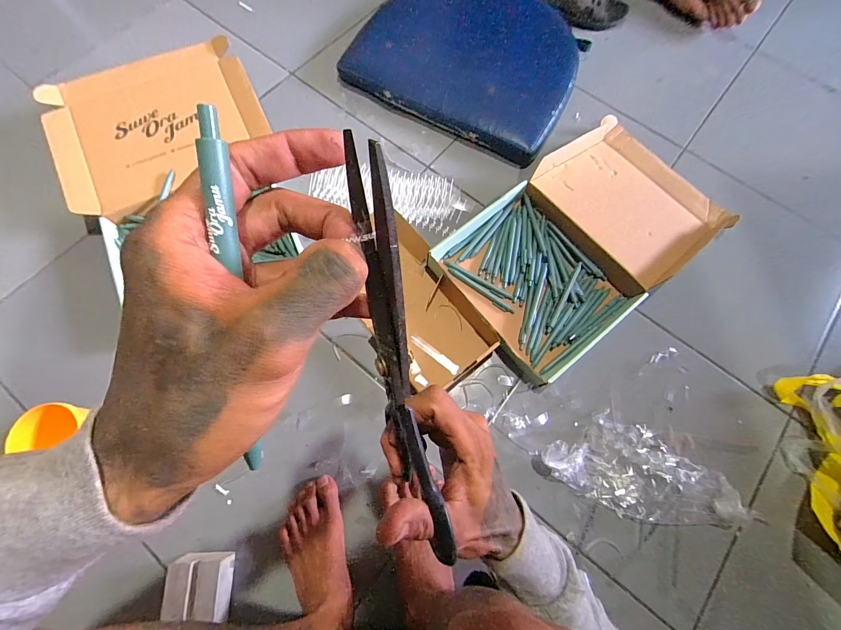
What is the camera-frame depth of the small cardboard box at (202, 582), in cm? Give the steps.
Edge pixels: (164, 587), (232, 587)
Actual size parallel to the image plane ≈ 9.7 cm
Size in the image = 232 - 164 = 68 px
Focal length ≈ 360 px
Distance from the camera = focal length · actual size / size in the image = 360 · 9.7 / 68 = 51.4 cm
